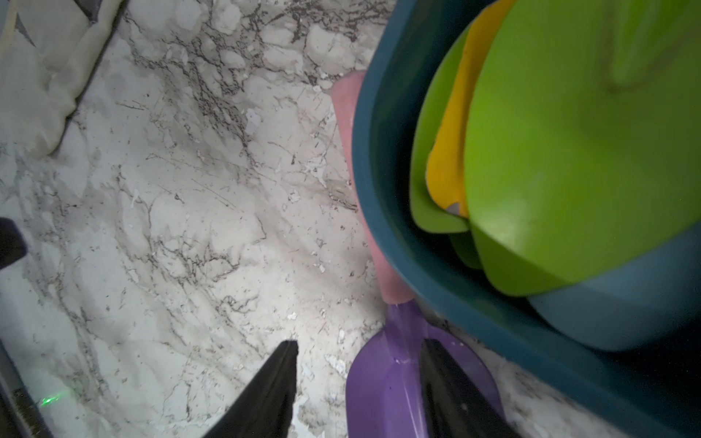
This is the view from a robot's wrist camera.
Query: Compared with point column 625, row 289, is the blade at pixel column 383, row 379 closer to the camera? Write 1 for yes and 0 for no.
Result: 0
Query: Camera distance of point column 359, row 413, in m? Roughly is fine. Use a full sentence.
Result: Looking through the camera, point column 359, row 413 is about 0.12 m away.
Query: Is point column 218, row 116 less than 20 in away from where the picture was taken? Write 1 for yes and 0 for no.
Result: 1
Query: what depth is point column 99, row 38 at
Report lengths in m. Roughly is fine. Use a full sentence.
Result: The distance between the lens and point column 99, row 38 is 0.22 m.
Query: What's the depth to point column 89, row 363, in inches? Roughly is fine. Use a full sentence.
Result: From the lens, point column 89, row 363 is about 8 in away.
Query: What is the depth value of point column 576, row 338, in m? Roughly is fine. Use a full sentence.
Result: Relative to the camera, point column 576, row 338 sits at a depth of 0.08 m.
